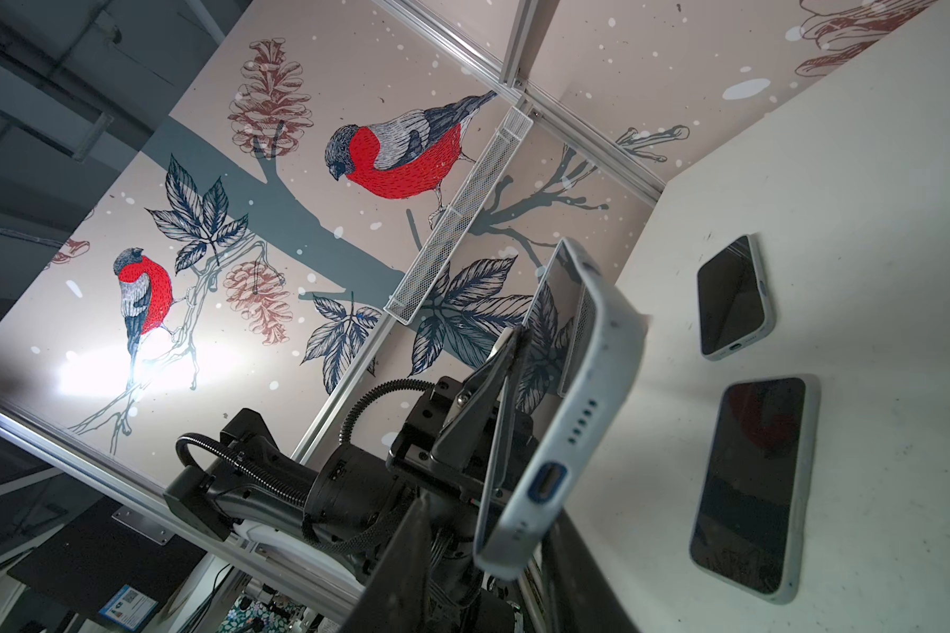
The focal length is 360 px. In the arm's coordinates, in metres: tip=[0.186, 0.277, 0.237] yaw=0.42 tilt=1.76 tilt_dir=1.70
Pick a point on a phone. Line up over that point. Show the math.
Phone: at (748, 524)
Where the gripper would land: (489, 518)
Error right in the image ≈ 0.018 m
Error up in the image ≈ 0.149 m
Image right, in the arm's axes = (cos(yaw), sin(yaw)) = (cos(0.42), sin(0.42)) = (0.913, 0.408)
Image up, in the arm's axes = (-sin(yaw), cos(yaw)) = (-0.408, 0.913)
Move = error right * image right + error up * image up = 0.018 * (0.913, 0.408) + 0.149 * (-0.408, 0.913) = (-0.044, 0.143) m
Target = tip + move = (0.186, 0.277) + (-0.044, 0.143) = (0.142, 0.420) m
Distance to move = sqrt((-0.044)^2 + 0.143^2) = 0.150 m
Lined up to begin with (within 0.02 m)? 0.150 >= 0.02, so no
